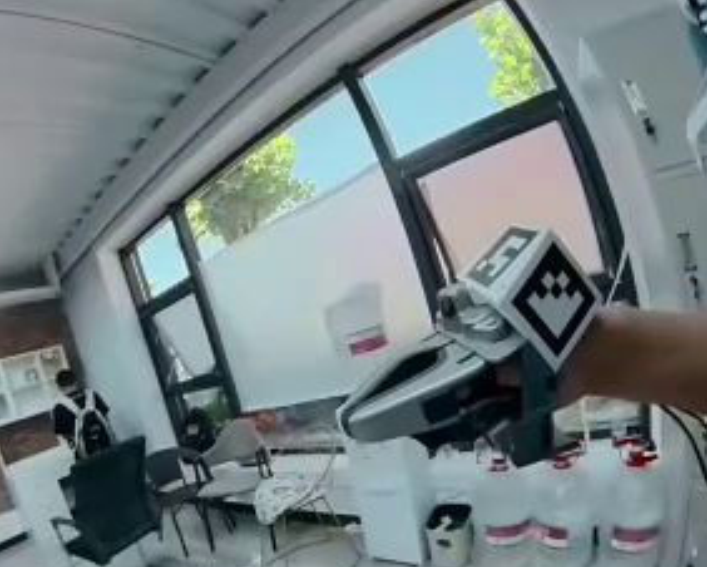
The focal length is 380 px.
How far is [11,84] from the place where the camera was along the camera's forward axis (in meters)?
1.62

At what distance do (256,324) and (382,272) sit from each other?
121.2cm

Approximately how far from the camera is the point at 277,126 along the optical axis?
2.99m

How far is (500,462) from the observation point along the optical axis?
6.245ft

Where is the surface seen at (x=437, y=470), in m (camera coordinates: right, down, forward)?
(0.580, 1.108, 2.263)

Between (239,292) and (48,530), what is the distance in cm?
329.3

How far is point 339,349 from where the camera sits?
215.5 centimetres

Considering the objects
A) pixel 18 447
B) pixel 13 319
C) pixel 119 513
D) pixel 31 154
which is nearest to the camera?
pixel 119 513

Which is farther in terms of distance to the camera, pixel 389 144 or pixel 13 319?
pixel 13 319

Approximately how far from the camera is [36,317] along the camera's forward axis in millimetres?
3734

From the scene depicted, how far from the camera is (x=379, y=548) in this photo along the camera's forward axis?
1.99 meters

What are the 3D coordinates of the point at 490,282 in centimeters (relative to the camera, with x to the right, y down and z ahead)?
(10.2, -0.3, 30.2)

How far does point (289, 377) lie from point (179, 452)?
1.23m

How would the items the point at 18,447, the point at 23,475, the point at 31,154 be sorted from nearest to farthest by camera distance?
the point at 31,154 < the point at 23,475 < the point at 18,447

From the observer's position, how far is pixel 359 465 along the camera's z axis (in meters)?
2.05

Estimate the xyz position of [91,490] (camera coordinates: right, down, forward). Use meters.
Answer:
(-1.400, 1.119, 1.518)

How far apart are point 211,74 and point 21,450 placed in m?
4.45

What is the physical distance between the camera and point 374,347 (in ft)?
6.91

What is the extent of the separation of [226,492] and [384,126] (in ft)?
9.06

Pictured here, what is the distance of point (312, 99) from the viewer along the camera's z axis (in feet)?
9.33

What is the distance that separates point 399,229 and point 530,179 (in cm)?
85.9

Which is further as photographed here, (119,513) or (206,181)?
(206,181)
